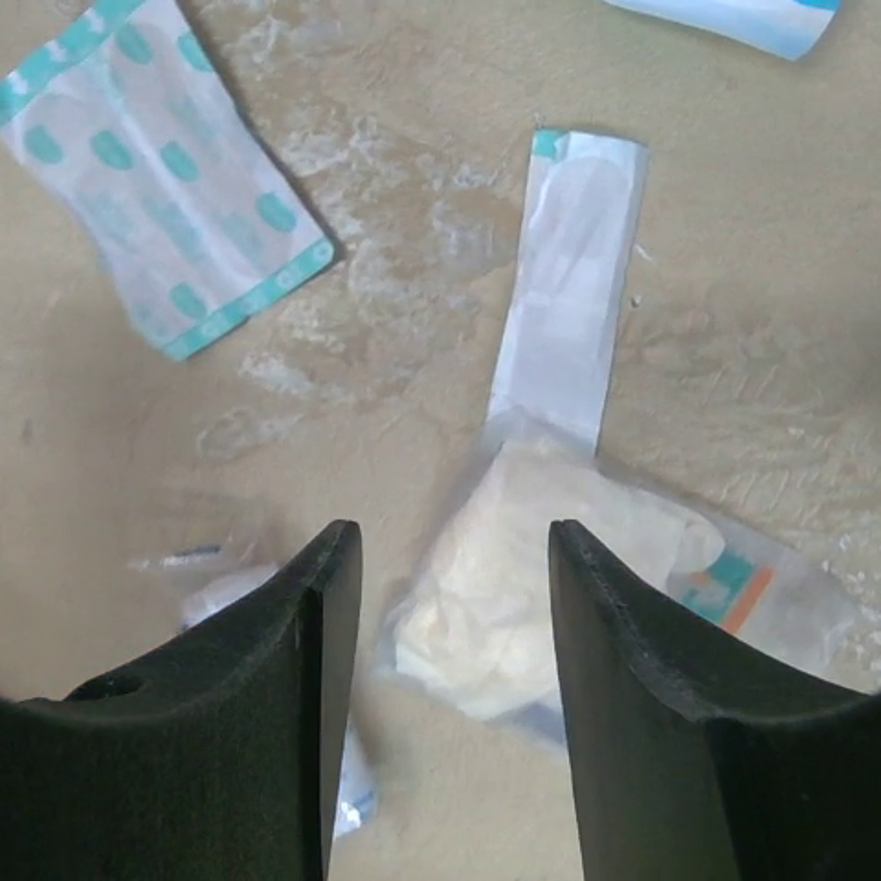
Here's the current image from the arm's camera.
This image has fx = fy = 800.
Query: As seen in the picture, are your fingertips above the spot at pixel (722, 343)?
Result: No.
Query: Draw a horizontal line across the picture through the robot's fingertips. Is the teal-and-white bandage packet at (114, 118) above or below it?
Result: Above.
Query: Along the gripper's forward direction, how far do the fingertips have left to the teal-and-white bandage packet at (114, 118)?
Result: Roughly 12 centimeters.
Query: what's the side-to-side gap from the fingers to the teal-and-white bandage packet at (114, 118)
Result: 9 centimeters to the left.
